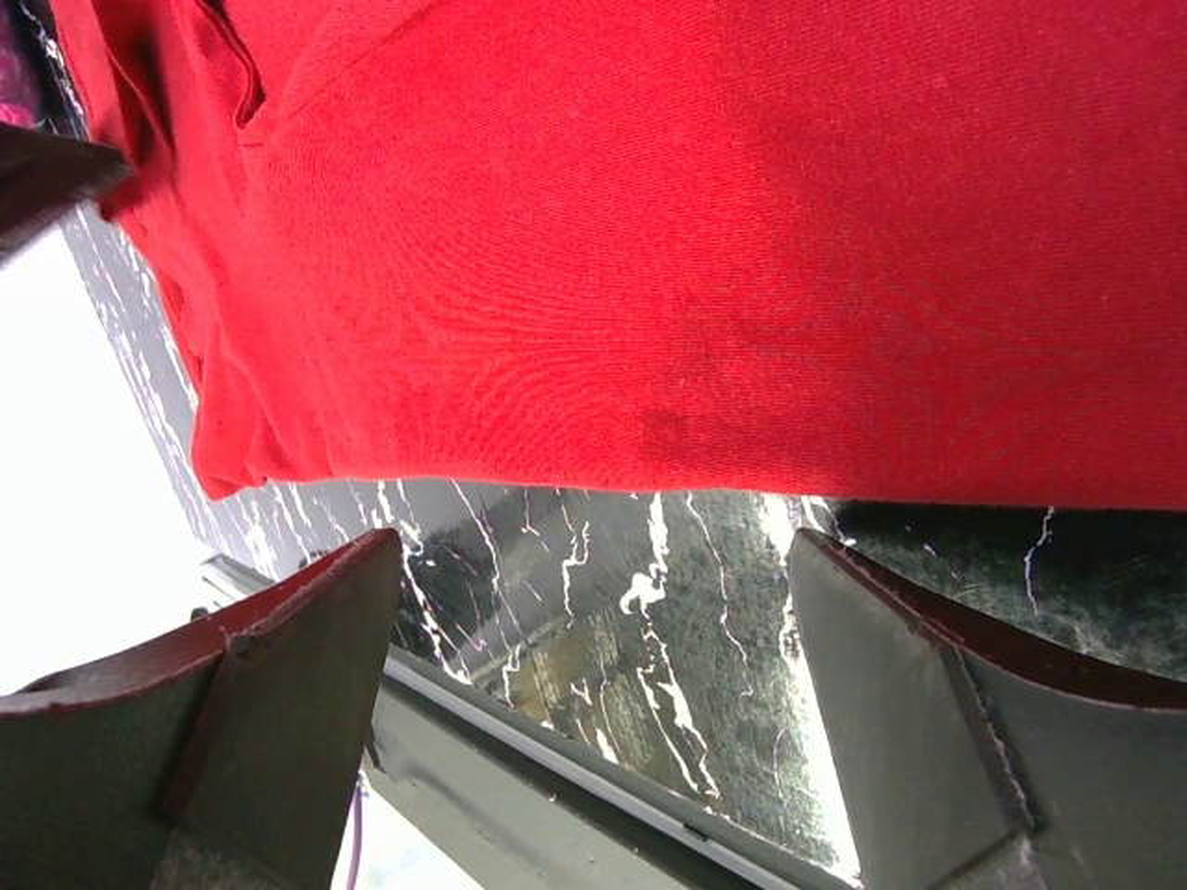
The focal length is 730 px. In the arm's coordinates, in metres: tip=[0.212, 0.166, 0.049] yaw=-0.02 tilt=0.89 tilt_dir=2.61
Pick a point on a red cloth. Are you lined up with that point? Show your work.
Red cloth: pixel (850, 249)
Where the gripper would land if it went straight down: (689, 494)
Error right in the picture ≈ 0.030 m
Error up in the picture ≈ 0.061 m
Picture right, in the arm's axes = (cos(yaw), sin(yaw)) = (cos(-0.02), sin(-0.02)) = (1.000, -0.020)
Picture up, in the arm's axes = (-sin(yaw), cos(yaw)) = (0.020, 1.000)
Move = error right × picture right + error up × picture up = 0.030 × (1.000, -0.020) + 0.061 × (0.020, 1.000) = (0.031, 0.060) m
Goal = tip + move = (0.212, 0.166) + (0.031, 0.060) = (0.243, 0.226) m
Distance to move = √(0.031² + 0.060²) = 0.068 m
Lined up (within 0.02 m)? 0.068 ≥ 0.02, so no
